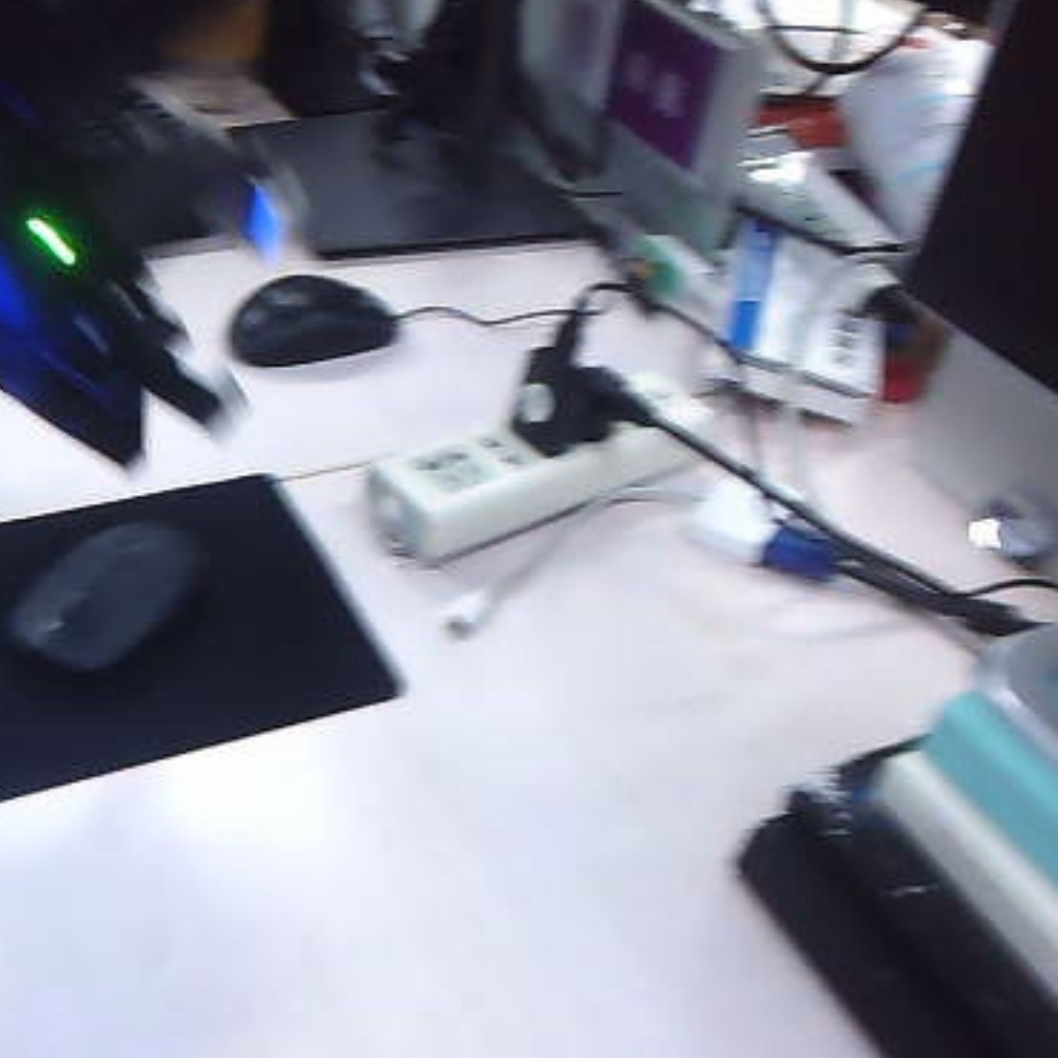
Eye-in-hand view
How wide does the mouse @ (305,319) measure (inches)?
Maybe 2.1 inches.
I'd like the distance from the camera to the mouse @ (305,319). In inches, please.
The camera is 30.9 inches from the mouse @ (305,319).
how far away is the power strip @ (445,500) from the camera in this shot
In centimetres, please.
64.0 centimetres from the camera.
